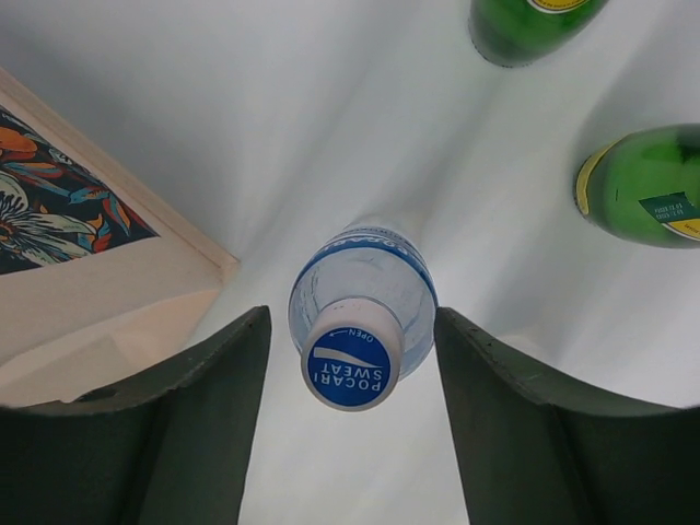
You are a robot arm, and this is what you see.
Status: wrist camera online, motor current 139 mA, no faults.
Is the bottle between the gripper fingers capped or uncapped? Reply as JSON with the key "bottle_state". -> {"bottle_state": "capped"}
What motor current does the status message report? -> 139 mA
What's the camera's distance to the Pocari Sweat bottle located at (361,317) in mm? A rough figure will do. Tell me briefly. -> The distance between the lens and the Pocari Sweat bottle located at (361,317) is 123 mm.
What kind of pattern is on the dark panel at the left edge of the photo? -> A colourful floral pattern
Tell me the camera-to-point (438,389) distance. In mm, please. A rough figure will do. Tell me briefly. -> The z-distance from the camera to point (438,389) is 341 mm.
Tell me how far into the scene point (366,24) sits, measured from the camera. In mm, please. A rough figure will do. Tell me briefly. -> Point (366,24) is at a depth of 298 mm.
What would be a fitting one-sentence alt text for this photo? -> A gripper's two dark fingers are on either side of a capped clear bottle on a white surface, with green bottles and a wooden-edged object nearby.
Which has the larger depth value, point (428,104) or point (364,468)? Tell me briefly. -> Of the two, point (428,104) and point (364,468), the farther is point (364,468).
